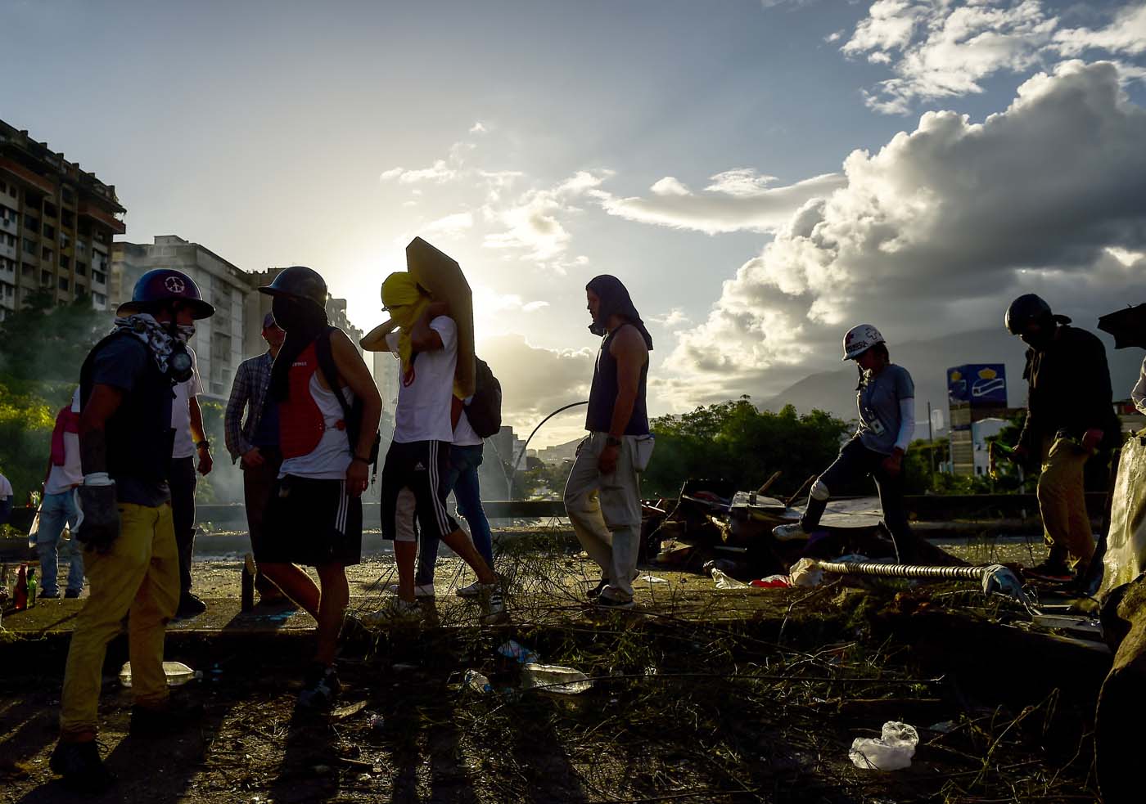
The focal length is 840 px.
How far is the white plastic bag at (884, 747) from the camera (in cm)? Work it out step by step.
Edges: (851, 746), (916, 746)
Real span ≈ 23.3 cm
Span in the image = 916 − 851 = 65 px
Depth = focal length × real span / span in the image = 840 × 23.3 / 65 = 301.1 cm
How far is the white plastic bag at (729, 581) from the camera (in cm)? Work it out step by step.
Edges: (710, 569), (745, 588)
Real span ≈ 32.6 cm
Span in the image = √((745 − 710)² + (588 − 569)²) = 40 px
Depth = focal length × real span / span in the image = 840 × 32.6 / 40 = 684.6 cm
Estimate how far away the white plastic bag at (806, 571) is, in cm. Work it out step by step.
Edges: (789, 574), (823, 574)
Real span ≈ 26.0 cm
Span in the image = 823 − 789 = 34 px
Depth = focal length × real span / span in the image = 840 × 26.0 / 34 = 642.4 cm
